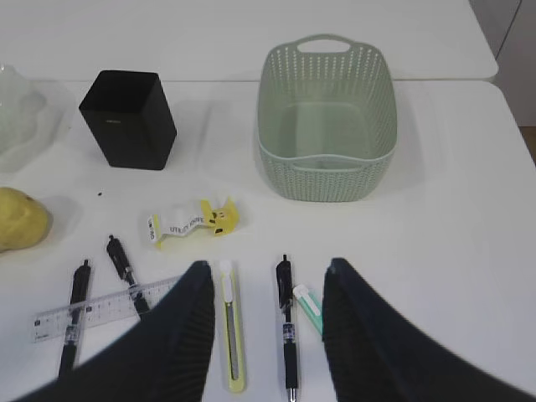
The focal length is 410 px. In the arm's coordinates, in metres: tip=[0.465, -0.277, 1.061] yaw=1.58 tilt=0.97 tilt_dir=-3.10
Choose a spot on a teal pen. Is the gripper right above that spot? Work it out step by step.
Teal pen: pixel (304, 296)
Where the gripper would land: (278, 381)
Offset right in the image ≈ 0.029 m
Offset up in the image ≈ 0.074 m
Image right, in the arm's axes = (cos(yaw), sin(yaw)) = (cos(1.58), sin(1.58)) = (-0.009, 1.000)
Image up, in the arm's axes = (-sin(yaw), cos(yaw)) = (-1.000, -0.009)
Move = offset right * image right + offset up * image up = 0.029 * (-0.009, 1.000) + 0.074 * (-1.000, -0.009) = (-0.074, 0.028) m
Target = tip + move = (0.465, -0.277) + (-0.074, 0.028) = (0.391, -0.249) m
Distance to move = sqrt((-0.074)^2 + 0.028^2) = 0.079 m
Lined up (within 0.02 m)? 0.079 >= 0.02, so no
